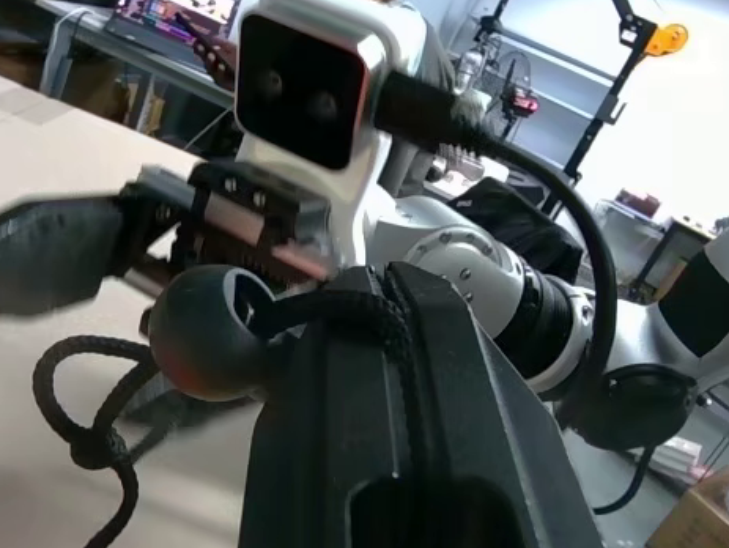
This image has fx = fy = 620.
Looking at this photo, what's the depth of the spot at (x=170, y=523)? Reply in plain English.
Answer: 229 mm.
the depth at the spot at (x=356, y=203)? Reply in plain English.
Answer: Roughly 183 mm from the viewpoint.
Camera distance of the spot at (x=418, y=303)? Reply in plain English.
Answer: The camera is 78 mm from the spot at (x=418, y=303).
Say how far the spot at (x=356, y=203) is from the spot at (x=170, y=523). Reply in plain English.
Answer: approx 141 mm
